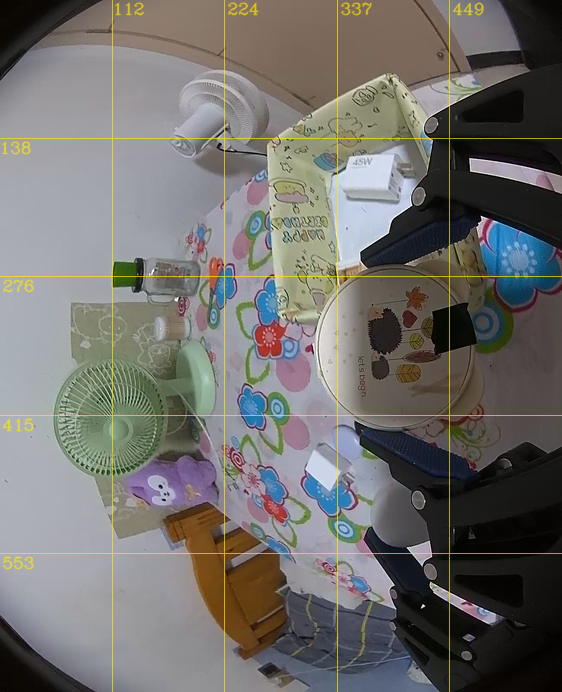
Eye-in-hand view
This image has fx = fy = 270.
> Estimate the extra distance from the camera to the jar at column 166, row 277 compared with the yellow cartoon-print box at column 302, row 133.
276 millimeters.
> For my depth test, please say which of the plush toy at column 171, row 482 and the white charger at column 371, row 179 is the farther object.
The plush toy.
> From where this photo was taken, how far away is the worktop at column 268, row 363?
381 millimeters.
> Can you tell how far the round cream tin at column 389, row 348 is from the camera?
108 millimeters.
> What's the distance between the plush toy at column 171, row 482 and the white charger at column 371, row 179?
639 millimeters.
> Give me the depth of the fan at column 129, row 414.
348 millimeters.
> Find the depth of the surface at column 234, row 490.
500 millimeters.
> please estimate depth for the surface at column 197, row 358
515 millimeters.
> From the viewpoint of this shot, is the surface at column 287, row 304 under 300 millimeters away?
Yep.
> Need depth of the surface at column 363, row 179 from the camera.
214 millimeters.
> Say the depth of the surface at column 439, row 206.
65 millimeters.
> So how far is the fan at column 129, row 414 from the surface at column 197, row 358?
196 millimeters.
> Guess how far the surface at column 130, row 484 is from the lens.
480 millimeters.
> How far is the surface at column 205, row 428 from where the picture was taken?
558 millimeters.
